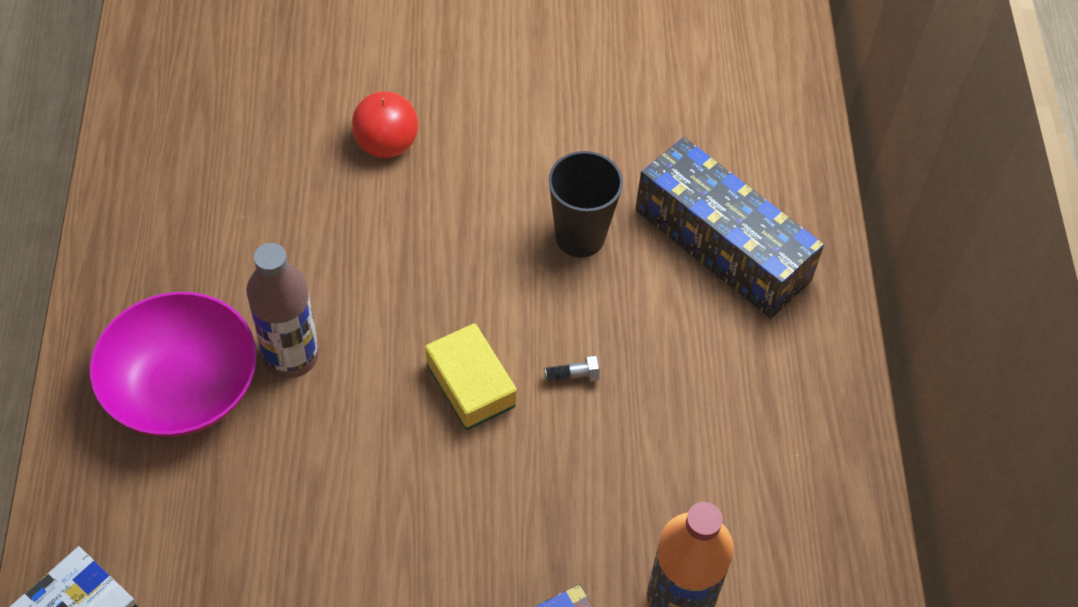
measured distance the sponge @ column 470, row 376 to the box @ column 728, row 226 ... 0.32 m
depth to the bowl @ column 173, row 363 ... 1.57 m
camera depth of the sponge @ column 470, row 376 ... 1.53 m
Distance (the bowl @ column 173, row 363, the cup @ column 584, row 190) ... 0.47 m
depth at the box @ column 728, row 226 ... 1.60 m
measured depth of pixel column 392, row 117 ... 1.67 m
